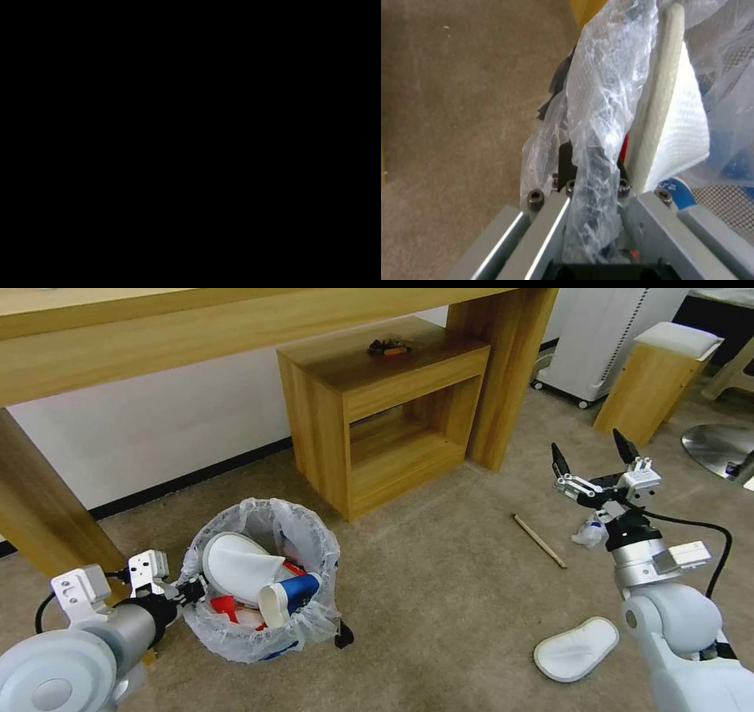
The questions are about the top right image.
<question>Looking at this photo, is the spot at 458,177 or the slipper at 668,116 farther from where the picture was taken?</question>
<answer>the spot at 458,177</answer>
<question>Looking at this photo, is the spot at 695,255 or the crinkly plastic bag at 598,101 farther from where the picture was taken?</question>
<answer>the crinkly plastic bag at 598,101</answer>
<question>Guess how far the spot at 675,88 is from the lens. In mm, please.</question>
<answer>106 millimetres</answer>
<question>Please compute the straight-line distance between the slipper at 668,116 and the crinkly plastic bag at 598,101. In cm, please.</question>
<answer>4.4 centimetres</answer>
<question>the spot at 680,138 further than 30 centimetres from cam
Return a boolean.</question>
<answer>false</answer>
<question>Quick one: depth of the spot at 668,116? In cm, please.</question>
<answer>10.9 centimetres</answer>
